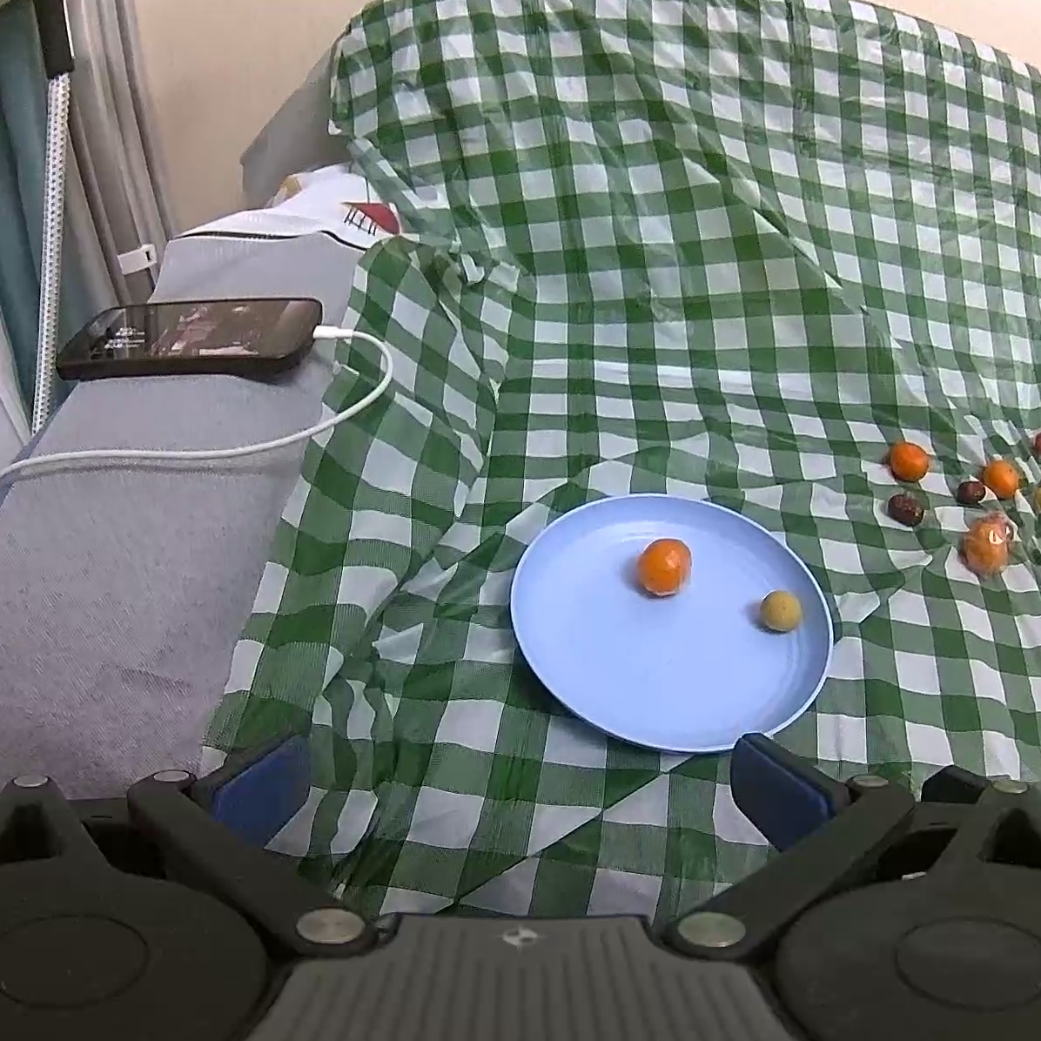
Prompt: the light blue plate at column 632, row 697, width
I need it in millimeters. A rough figure will do. Return JSON.
Response: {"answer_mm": 195}

Prompt: I want the one farther from the camera, the checked cloth at column 719, row 262 or the small yellow-brown fruit at column 780, row 610. Return JSON.
Response: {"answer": "checked cloth"}

Prompt: Could you work out the distance between the grey cushioned ledge at column 110, row 540 and the phone at column 192, row 338, in millimeters? A rough figure will do. Return JSON.
Response: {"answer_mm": 147}

